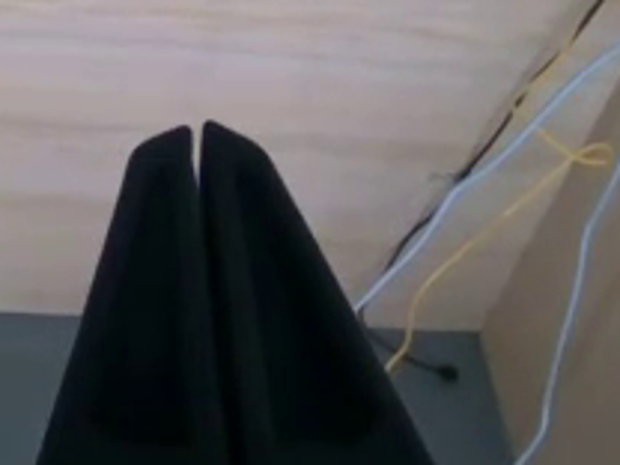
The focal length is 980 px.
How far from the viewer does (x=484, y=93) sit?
105.0 cm

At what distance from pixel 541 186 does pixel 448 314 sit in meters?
0.234

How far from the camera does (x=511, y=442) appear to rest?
121.4 centimetres

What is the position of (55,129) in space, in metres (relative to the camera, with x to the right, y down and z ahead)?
(-0.260, -0.104, 0.985)

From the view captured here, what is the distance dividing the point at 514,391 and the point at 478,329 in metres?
0.122

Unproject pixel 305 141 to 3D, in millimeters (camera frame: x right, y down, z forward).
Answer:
(-8, -94, 1056)

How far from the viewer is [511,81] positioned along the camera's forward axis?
1041mm

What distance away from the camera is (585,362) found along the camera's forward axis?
3.545 feet

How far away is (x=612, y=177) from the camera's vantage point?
3.429ft

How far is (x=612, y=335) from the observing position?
1038 mm

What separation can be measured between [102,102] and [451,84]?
0.349m

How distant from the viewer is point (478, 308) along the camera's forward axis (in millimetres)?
1292

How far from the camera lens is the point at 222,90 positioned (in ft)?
3.234

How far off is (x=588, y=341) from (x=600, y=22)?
12.60 inches

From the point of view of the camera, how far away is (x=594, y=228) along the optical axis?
1070 mm

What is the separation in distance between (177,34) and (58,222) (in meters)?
0.286

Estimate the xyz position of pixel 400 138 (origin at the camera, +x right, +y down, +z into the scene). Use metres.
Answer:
(0.090, -0.098, 1.076)
